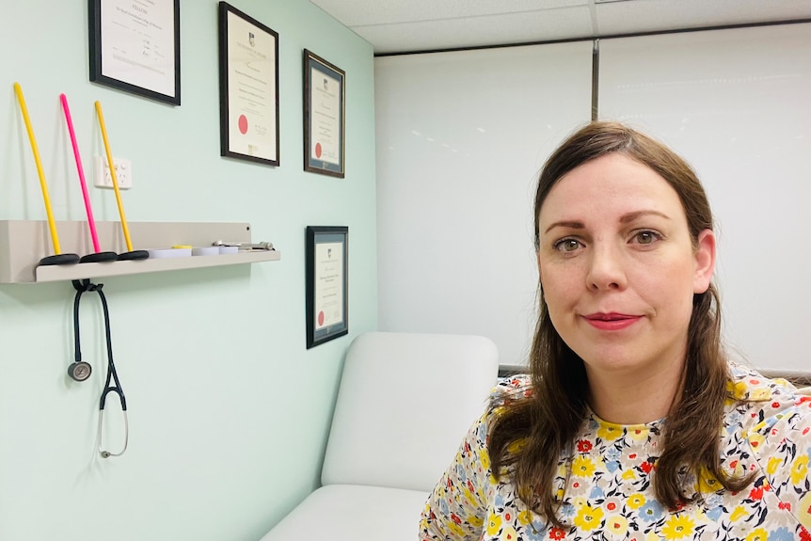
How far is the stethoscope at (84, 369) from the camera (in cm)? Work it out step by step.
Edge pixels: (76, 280), (110, 458)
Real size ≈ 40.3 cm
Size in pixels = √((110 - 76)² + (458 - 280)²) = 181 px
Focal length ≈ 620 px
Distance from the camera = focal length · real size / size in pixels = 620 · 40.3 / 181 = 138.0 cm
